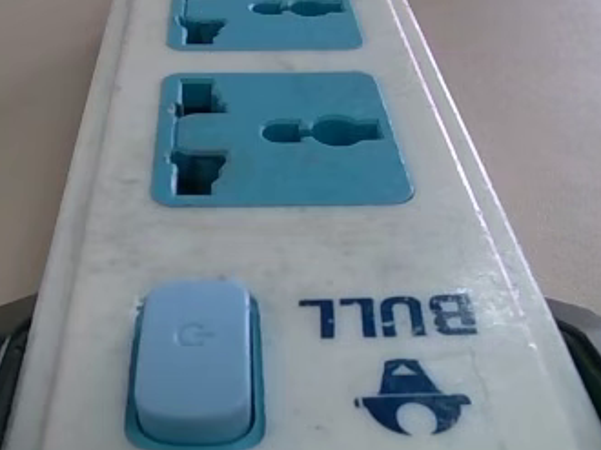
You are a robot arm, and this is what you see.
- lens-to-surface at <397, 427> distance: 6.5 centimetres.
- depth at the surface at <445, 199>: 9.0 centimetres.
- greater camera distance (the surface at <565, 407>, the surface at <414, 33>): The surface at <414, 33>.
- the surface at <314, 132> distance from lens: 10.2 centimetres.
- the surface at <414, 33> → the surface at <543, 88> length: 7.0 centimetres.
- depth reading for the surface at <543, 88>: 18.4 centimetres.
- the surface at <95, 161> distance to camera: 9.4 centimetres.
